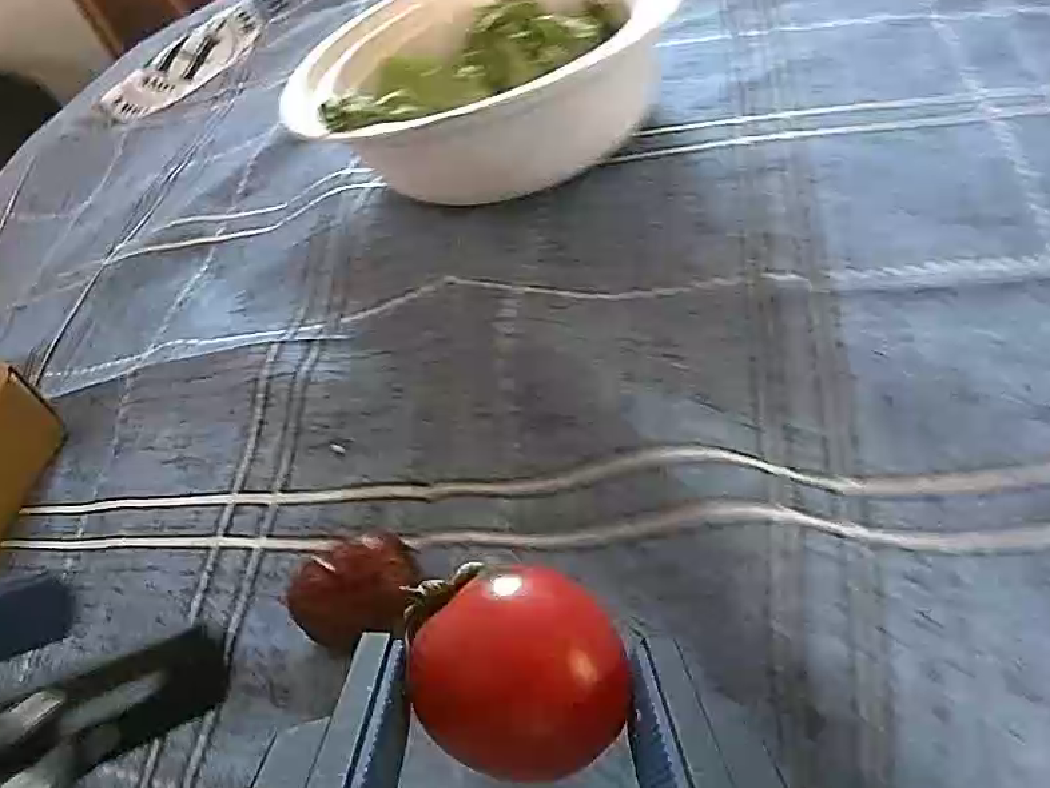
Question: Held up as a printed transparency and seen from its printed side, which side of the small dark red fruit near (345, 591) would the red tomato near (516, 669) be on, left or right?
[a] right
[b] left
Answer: a

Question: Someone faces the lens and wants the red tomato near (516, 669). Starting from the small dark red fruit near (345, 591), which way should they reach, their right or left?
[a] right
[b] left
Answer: b

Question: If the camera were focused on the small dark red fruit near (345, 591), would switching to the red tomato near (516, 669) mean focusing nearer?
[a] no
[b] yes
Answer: b

